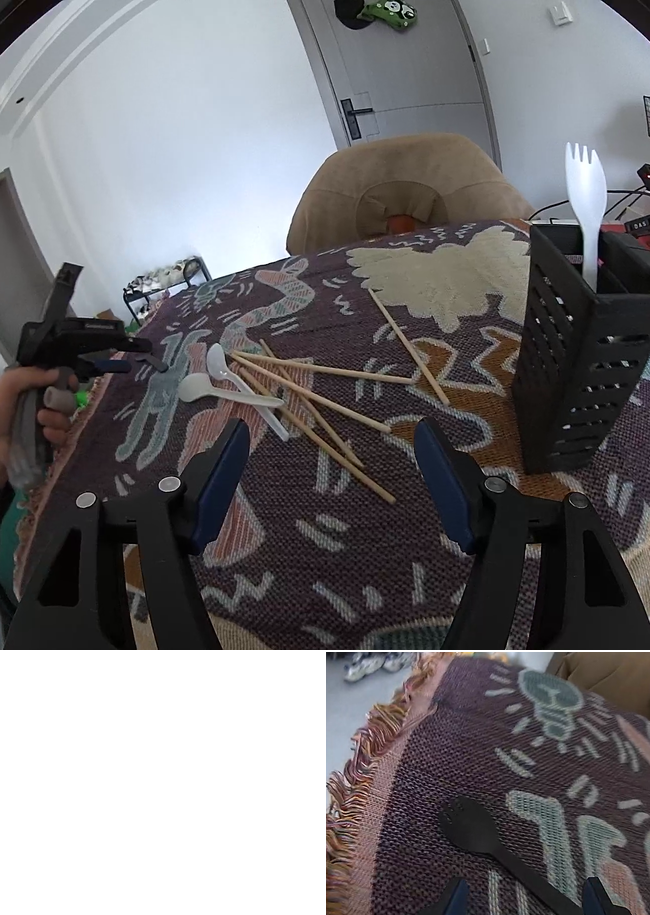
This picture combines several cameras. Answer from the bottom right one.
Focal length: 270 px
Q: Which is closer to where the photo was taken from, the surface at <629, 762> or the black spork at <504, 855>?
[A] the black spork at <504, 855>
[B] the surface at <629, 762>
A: [A] the black spork at <504, 855>
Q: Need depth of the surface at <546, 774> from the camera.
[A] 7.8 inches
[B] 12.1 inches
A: [A] 7.8 inches
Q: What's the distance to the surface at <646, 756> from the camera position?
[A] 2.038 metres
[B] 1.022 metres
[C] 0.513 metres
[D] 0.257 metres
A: [D] 0.257 metres
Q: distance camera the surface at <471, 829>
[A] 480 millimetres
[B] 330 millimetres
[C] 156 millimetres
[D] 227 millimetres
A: [C] 156 millimetres
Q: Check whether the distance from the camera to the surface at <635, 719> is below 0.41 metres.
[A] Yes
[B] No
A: [A] Yes
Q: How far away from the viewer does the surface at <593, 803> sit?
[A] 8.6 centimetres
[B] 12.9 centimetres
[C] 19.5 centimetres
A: [C] 19.5 centimetres
